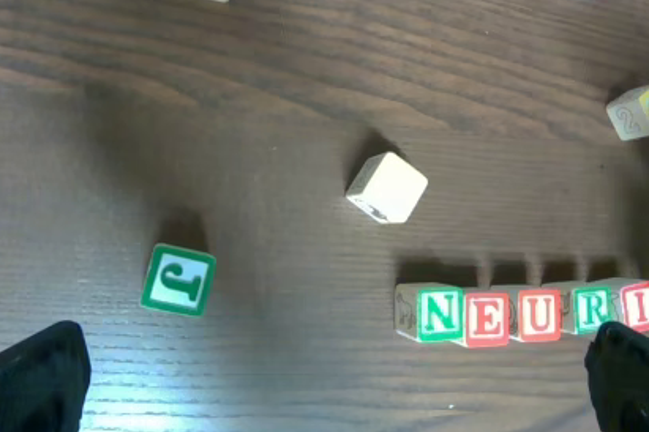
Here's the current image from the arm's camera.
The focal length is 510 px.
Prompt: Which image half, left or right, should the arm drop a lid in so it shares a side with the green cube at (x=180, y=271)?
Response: Left.

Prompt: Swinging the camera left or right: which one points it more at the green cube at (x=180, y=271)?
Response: Left.

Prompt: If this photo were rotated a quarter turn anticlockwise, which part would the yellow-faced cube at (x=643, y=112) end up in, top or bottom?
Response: Top.

